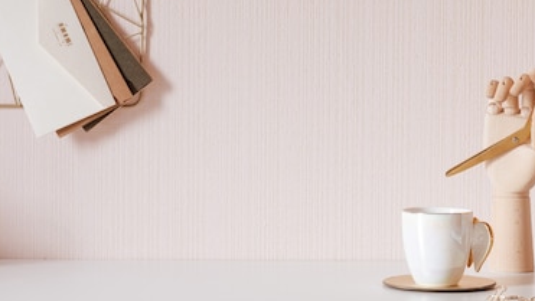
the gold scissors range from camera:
1.93 m
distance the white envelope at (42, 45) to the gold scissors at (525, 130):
0.62 m
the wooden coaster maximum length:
0.13 m
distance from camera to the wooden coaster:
1.80 m
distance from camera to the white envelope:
2.07 m
